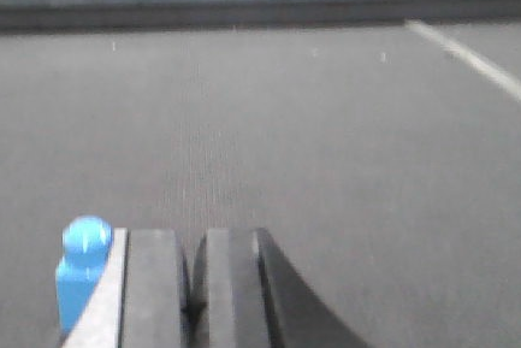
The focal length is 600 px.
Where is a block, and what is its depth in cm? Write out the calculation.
Pixel: (83, 269)
Opposite edges: (70, 329), (91, 216)
Size in pixels = √((91 − 70)² + (329 − 216)²) = 115 px
Physical size ≈ 6.2 cm
Depth = focal length × physical size ÷ size in pixels = 600 × 6.2 ÷ 115 = 32.3 cm
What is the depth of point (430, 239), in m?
0.412
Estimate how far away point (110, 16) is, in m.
1.024
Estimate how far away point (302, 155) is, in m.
0.541
